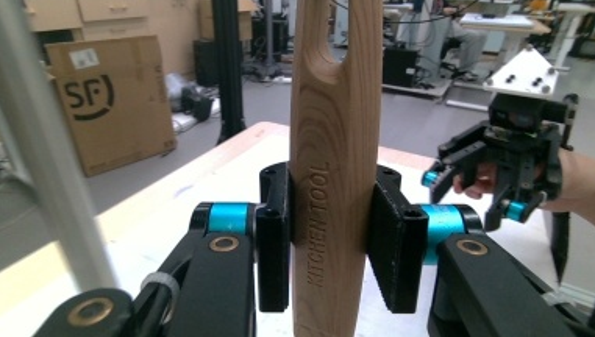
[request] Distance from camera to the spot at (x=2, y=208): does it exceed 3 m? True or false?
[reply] false
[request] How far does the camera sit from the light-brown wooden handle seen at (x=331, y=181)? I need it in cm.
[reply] 8.9 cm
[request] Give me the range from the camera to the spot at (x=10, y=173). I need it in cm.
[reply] 166.4 cm
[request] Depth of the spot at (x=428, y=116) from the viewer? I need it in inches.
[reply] 111.1 in
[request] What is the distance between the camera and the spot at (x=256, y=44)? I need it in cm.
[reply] 370.5 cm
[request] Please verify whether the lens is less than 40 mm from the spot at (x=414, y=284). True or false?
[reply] false
